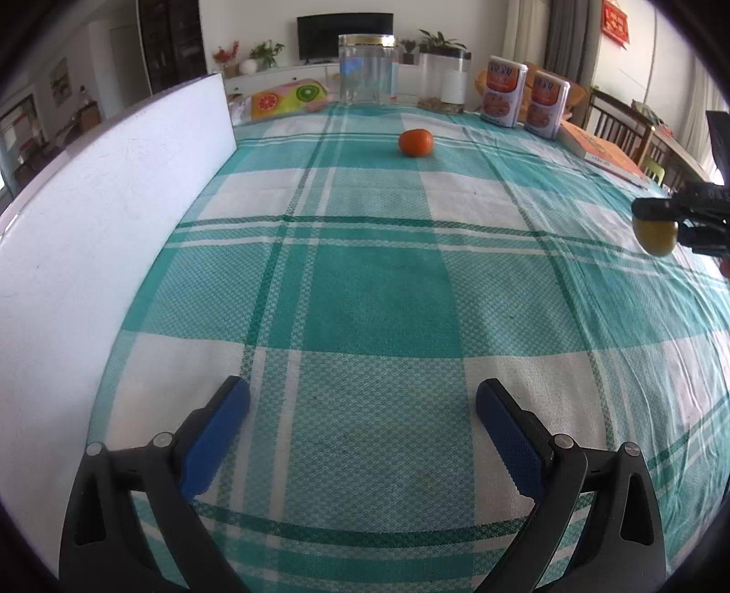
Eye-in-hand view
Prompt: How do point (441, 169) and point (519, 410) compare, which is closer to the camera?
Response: point (519, 410)

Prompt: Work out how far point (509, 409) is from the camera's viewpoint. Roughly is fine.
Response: approximately 81 millimetres

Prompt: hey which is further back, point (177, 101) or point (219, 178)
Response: point (219, 178)

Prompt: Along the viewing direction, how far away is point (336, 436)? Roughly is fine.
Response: approximately 100 millimetres

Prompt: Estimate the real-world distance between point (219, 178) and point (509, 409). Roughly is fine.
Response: approximately 282 millimetres

